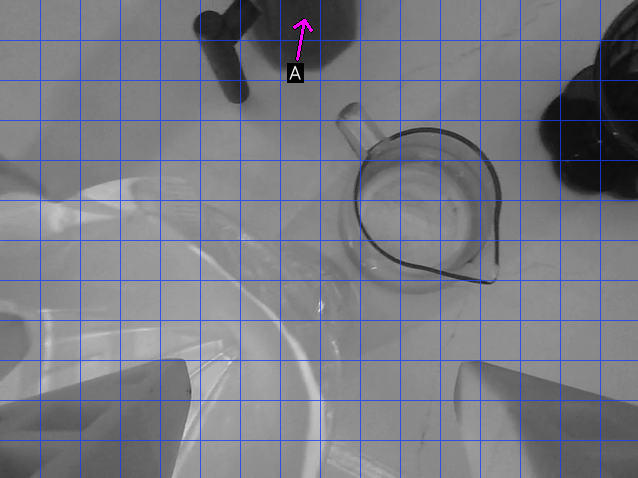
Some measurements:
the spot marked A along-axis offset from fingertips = 22.0 centimetres.
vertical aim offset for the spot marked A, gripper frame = Up 8.6 centimetres.
